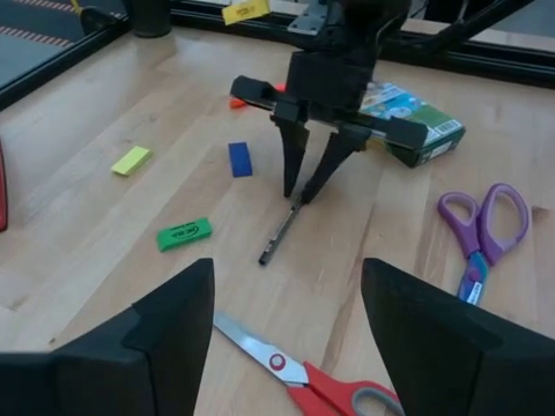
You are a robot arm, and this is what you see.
1. Need the closer of the spot at (297,331) and the spot at (86,90) to the camera.
The closer one is the spot at (297,331).
2. Let me check the distance from the spot at (112,207) to the spot at (154,175).
My estimate is 5.7 cm.
3. Work out how far the spot at (112,207) is from the camera's viewpoint.
Maybe 36.0 cm.
4. Judging from the image, how far is the spot at (86,90) from the spot at (473,400)?
I'd say 57.7 cm.
5. Find the real distance, not the image one, between the spot at (187,294) and the spot at (505,224).
Approximately 35.8 cm.
6. Which one's further back, the spot at (505,224) or the spot at (473,400)?
It would be the spot at (505,224).
7. What depth would a depth sensor at the camera report for the spot at (154,175)?
That's 39.3 cm.
8. Is it more than 20 cm from the camera to the spot at (187,294)? Return a boolean.
false
